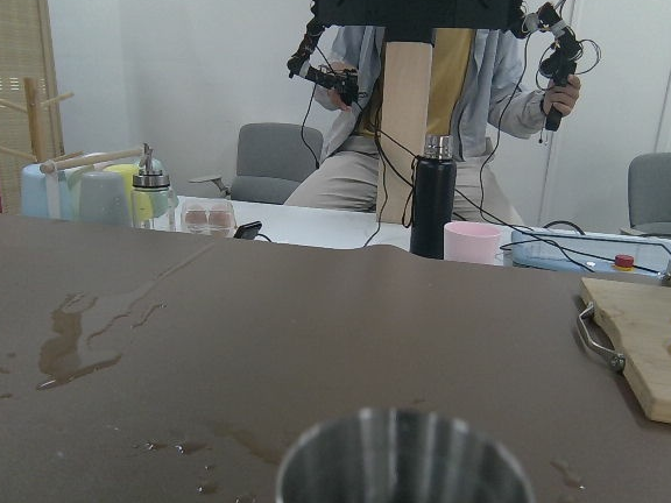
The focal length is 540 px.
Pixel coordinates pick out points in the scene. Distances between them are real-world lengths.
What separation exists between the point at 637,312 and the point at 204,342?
0.37 meters

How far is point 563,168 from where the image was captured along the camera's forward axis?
2.38 metres

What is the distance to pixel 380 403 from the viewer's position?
13.74 inches

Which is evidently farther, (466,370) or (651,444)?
(466,370)

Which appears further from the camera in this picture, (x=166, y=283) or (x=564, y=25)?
(x=564, y=25)

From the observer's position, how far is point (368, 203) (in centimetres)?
156.7

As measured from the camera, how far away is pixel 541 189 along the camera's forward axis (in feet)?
7.94

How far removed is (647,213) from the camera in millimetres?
1919

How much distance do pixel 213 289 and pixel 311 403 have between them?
0.22 m

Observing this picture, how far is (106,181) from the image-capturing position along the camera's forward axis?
79.6 cm

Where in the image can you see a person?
(438,111)

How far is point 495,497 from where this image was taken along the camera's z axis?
270mm

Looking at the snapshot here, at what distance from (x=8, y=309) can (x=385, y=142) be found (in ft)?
2.96

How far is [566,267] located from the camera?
35.32 inches

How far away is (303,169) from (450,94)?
1028mm

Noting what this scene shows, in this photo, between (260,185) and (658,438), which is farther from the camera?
(260,185)

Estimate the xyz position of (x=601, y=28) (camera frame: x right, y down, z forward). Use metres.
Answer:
(1.095, -0.918, 2.225)

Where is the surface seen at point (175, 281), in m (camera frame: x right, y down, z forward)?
(-0.161, 0.030, 0.549)
